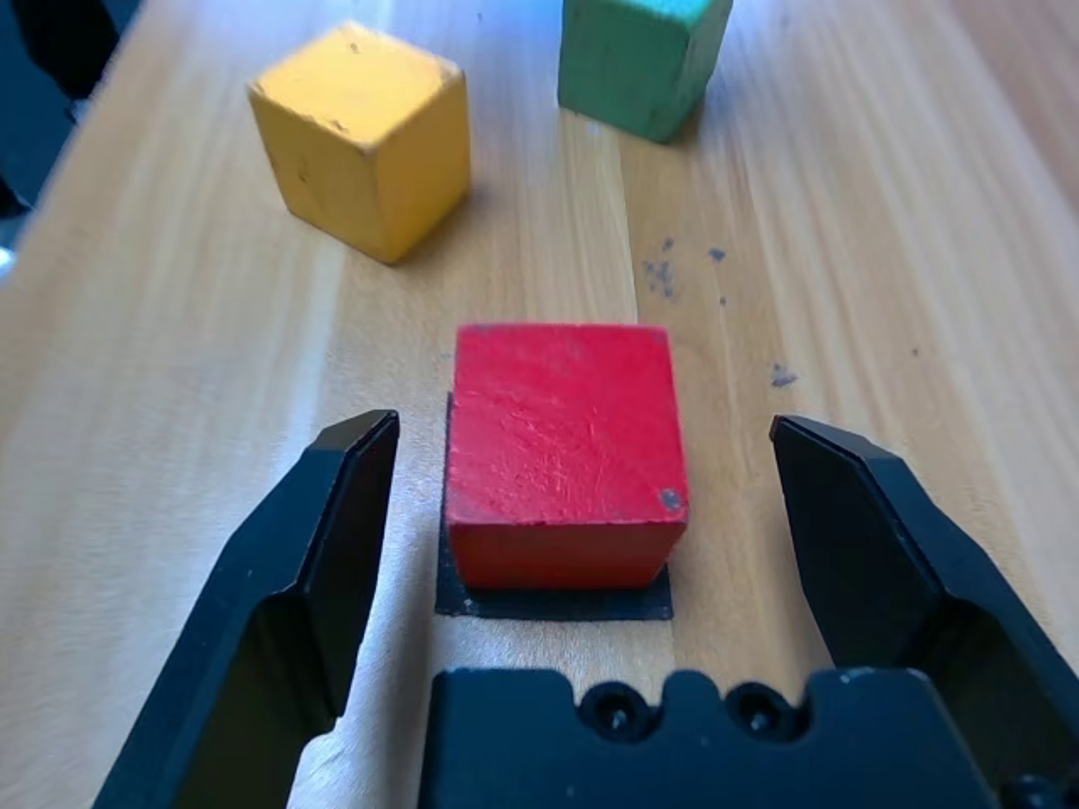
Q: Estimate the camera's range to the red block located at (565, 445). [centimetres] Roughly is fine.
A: 11 cm
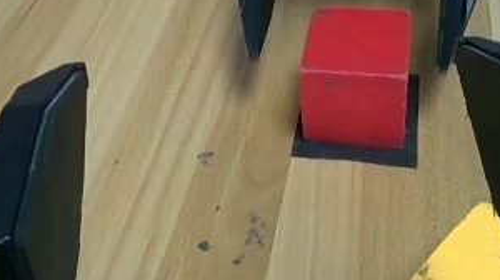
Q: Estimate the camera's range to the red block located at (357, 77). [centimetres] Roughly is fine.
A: 24 cm
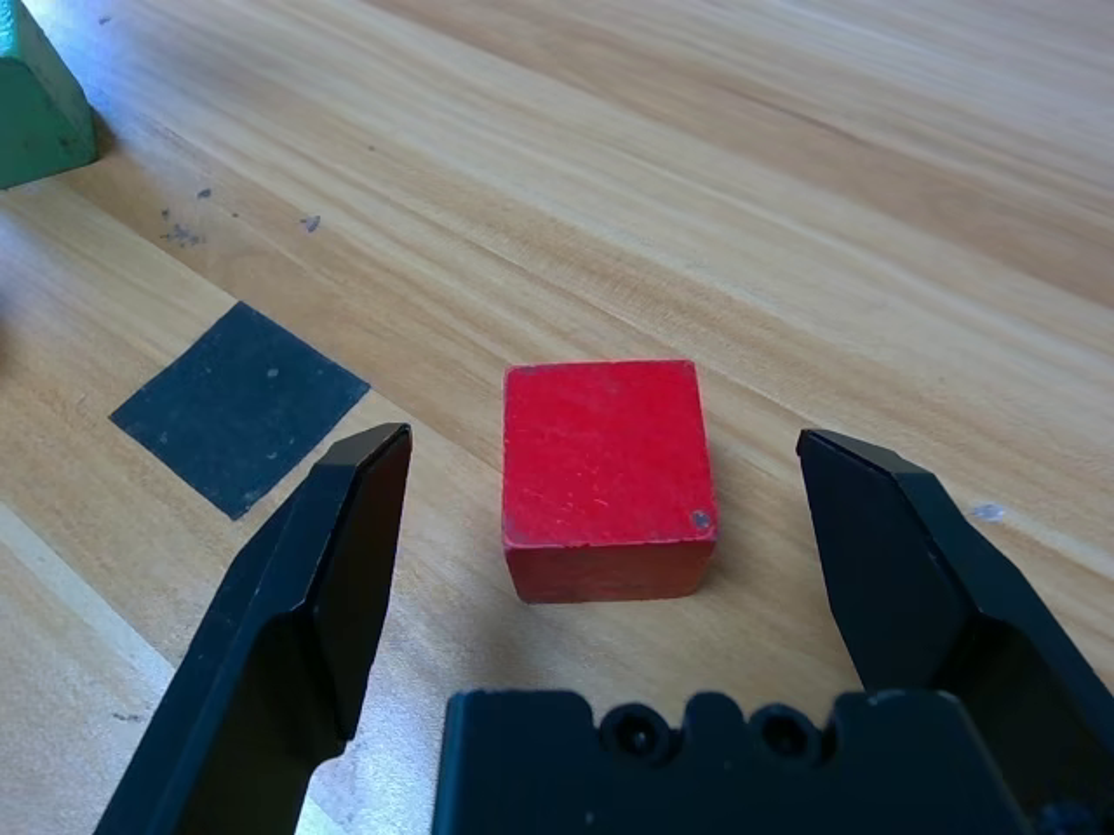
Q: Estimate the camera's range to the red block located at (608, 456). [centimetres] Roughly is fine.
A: 13 cm
